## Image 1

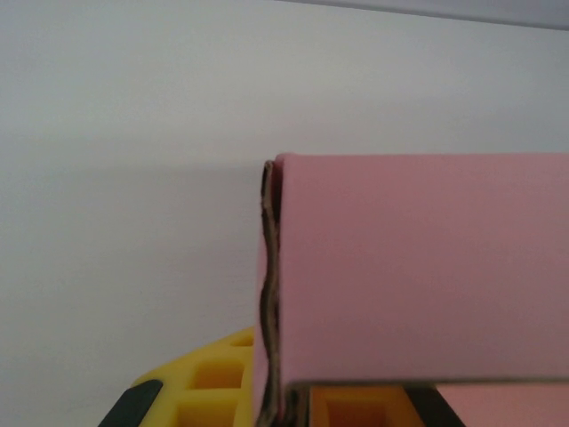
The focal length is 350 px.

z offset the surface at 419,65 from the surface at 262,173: 13 cm
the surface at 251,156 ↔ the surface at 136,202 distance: 10 cm
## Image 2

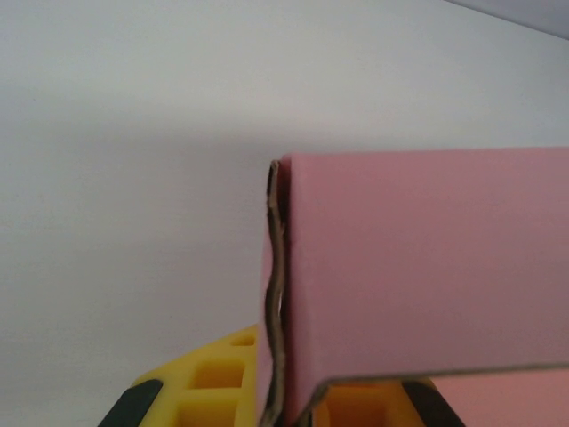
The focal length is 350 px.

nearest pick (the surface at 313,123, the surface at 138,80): the surface at 138,80
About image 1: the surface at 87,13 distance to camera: 35 cm
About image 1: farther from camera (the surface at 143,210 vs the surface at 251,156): the surface at 251,156
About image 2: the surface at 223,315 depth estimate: 21 cm
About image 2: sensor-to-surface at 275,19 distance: 34 cm
